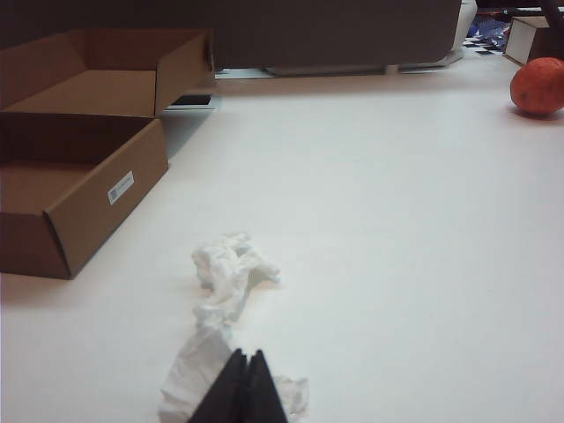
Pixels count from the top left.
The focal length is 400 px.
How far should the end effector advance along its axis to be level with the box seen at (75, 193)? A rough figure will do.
20cm
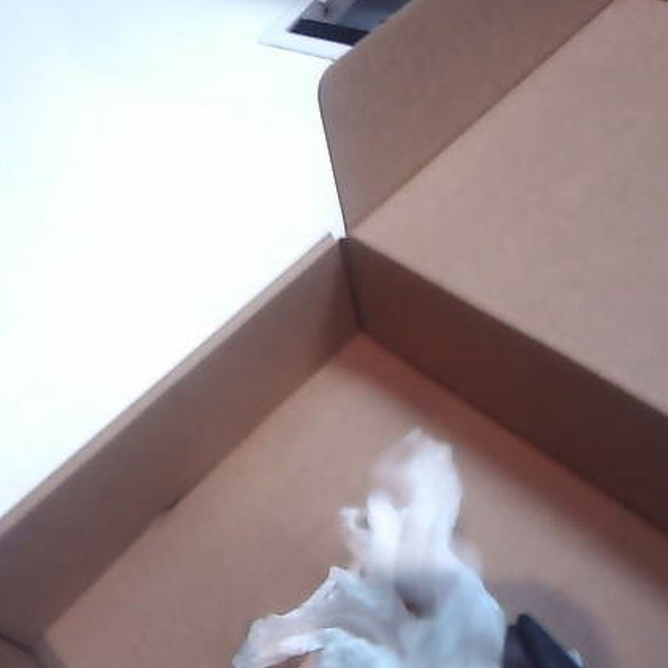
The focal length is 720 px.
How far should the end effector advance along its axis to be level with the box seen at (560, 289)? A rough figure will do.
15cm
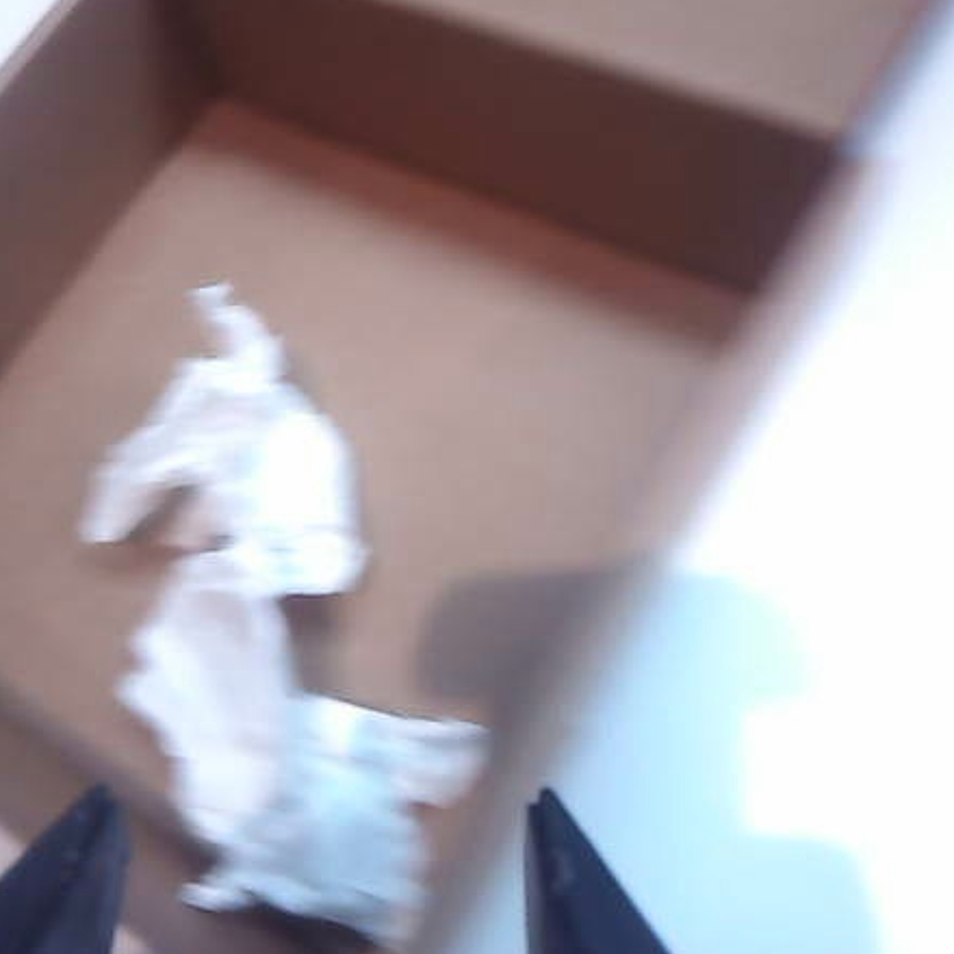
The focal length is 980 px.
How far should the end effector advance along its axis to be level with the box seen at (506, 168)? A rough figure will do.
19cm
